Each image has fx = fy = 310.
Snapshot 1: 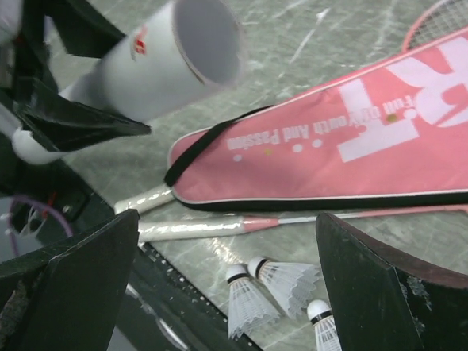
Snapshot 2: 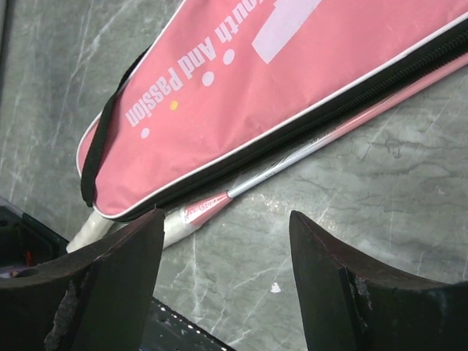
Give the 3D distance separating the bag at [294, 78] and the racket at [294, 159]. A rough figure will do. Estimated: 6 centimeters.
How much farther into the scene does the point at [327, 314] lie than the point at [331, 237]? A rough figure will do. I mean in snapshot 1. Just about 21 centimeters.
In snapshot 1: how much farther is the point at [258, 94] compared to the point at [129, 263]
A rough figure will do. The gap is 32 centimeters.
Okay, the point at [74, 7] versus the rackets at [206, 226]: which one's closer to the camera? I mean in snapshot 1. The point at [74, 7] is in front.
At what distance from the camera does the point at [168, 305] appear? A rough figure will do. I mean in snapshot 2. I'd estimate 32 centimeters.
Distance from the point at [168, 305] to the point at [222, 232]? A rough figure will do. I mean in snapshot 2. Approximately 11 centimeters.
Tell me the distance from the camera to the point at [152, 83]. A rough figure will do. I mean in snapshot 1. 21 centimeters or so.
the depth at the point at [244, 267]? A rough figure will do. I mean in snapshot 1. Around 40 centimeters.
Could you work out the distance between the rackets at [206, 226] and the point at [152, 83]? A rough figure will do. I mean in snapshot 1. The distance is about 23 centimeters.
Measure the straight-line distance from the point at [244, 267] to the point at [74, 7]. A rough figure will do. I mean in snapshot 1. It comes to 32 centimeters.
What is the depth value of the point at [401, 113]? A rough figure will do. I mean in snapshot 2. It's 19 centimeters away.
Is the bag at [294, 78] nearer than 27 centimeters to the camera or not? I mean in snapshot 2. Yes.
